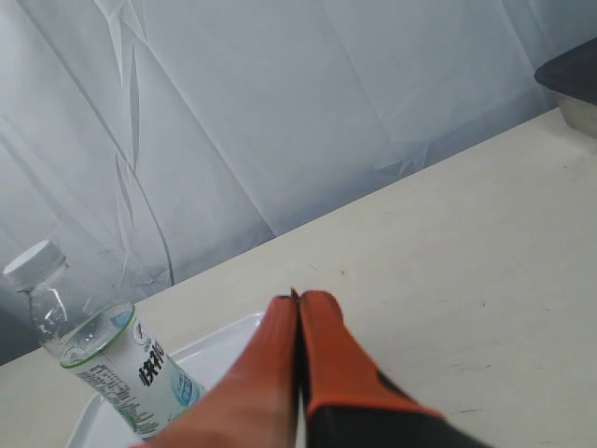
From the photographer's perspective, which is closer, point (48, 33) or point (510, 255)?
point (510, 255)

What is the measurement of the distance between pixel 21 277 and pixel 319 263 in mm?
318

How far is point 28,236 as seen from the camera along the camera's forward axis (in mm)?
768

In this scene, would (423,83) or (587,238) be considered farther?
(423,83)

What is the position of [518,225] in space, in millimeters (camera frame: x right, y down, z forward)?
(208, 19, 436)

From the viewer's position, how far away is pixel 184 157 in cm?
70.1

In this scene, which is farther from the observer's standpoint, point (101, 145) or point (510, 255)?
point (101, 145)

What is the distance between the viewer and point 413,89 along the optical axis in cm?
65.0

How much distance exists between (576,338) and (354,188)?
0.436 meters

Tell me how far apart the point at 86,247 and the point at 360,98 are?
1.679 ft

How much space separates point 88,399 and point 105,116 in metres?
0.380

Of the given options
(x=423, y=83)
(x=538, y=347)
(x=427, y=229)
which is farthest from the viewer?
(x=423, y=83)

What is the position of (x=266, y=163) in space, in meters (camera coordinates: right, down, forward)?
(-0.048, -0.064, 0.705)

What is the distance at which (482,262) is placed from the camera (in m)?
0.416

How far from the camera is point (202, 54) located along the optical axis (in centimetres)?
62.9

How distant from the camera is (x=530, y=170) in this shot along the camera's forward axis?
49.9 centimetres

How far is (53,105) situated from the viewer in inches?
26.05

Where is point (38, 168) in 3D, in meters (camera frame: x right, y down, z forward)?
(-0.395, -0.056, 0.709)

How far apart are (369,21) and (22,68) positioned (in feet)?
1.559

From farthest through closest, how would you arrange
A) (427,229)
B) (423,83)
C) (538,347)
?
1. (423,83)
2. (427,229)
3. (538,347)

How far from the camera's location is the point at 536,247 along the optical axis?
1.314ft

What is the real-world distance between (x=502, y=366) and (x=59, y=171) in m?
0.661

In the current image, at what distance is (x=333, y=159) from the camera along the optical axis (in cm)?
70.0
